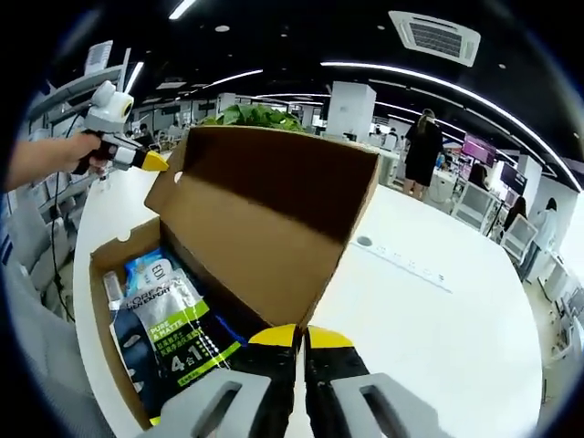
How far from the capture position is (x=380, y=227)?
517mm

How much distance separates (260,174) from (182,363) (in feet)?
0.678

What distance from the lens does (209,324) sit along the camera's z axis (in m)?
0.163

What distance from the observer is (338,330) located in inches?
9.65

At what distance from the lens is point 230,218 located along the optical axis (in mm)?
208

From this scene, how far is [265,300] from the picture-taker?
164 mm

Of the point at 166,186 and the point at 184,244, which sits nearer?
the point at 184,244

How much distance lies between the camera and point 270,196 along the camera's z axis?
19.6 cm

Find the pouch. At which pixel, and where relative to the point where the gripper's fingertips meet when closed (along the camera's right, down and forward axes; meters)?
(173,333), offset (-0.134, 0.041, 0.013)

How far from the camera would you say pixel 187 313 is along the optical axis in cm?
16.4

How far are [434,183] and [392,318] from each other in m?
2.907

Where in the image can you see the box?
(114, 315)

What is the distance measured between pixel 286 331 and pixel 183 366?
0.382ft

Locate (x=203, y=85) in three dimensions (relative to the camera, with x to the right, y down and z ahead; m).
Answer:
(-3.052, -4.793, 4.198)

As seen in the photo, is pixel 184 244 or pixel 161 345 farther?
pixel 184 244

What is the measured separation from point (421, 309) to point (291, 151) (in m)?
0.331

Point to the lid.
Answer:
(265, 214)

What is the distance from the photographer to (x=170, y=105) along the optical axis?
418.4 cm

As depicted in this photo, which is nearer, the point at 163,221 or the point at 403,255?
the point at 163,221

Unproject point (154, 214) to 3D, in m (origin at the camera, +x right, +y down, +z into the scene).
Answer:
(-0.414, -0.058, 0.437)
